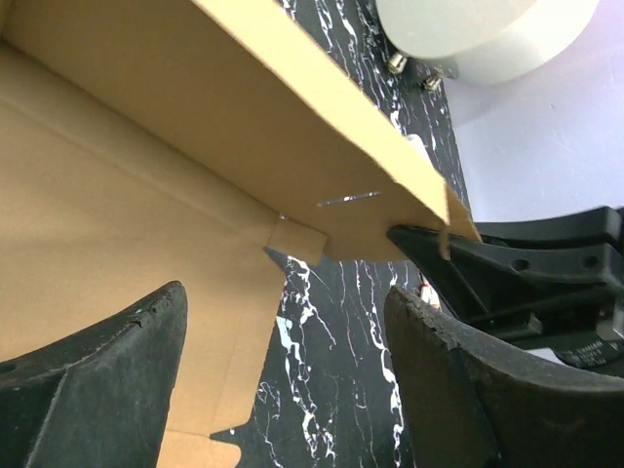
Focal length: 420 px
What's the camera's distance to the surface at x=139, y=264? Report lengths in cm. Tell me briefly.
The surface at x=139, y=264 has a depth from the camera of 25 cm.
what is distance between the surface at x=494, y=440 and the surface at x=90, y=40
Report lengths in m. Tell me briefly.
distance from the surface at x=494, y=440 to the surface at x=90, y=40 is roughly 0.22 m
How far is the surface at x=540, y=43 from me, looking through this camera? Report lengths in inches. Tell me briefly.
The depth of the surface at x=540, y=43 is 21 in.
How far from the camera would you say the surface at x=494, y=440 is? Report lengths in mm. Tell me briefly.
The camera is separated from the surface at x=494, y=440 by 69 mm.
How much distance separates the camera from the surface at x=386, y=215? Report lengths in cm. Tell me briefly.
Along the camera's viewing axis, the surface at x=386, y=215 is 27 cm out.
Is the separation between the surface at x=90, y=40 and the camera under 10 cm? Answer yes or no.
No
